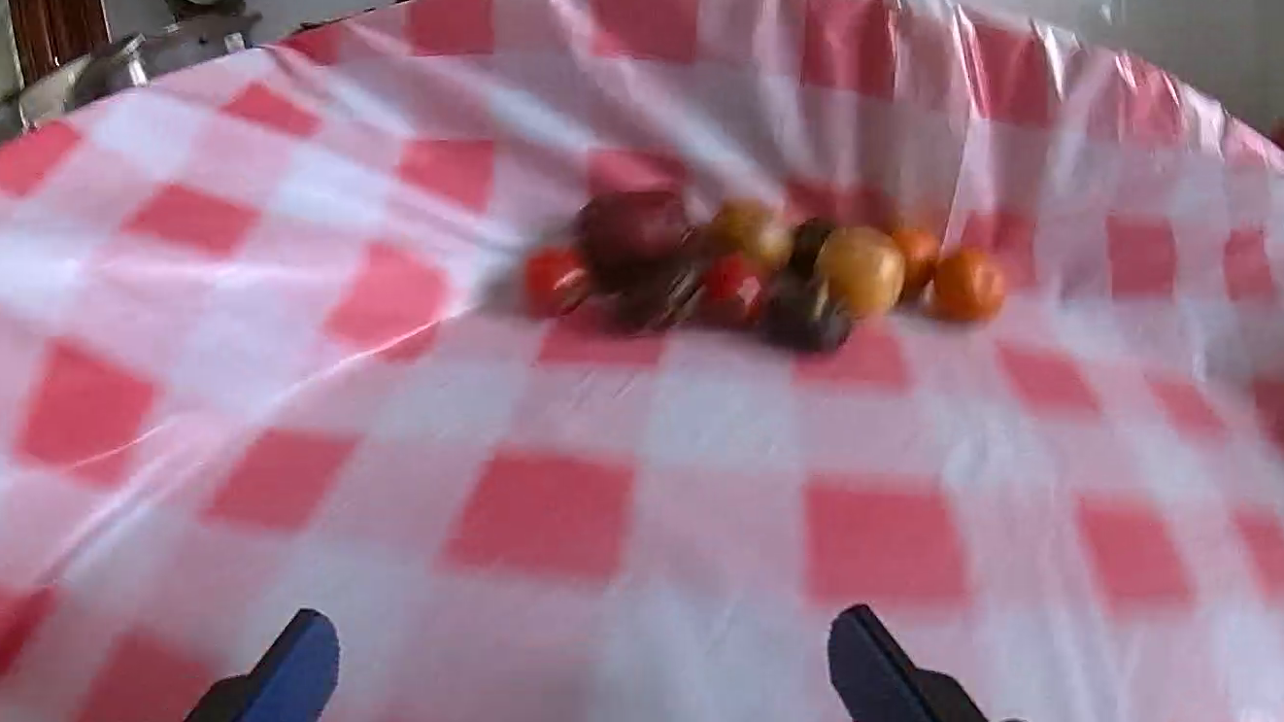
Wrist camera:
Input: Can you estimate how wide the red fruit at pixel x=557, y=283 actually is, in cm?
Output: 3.1
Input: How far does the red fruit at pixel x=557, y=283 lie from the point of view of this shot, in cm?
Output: 27.5
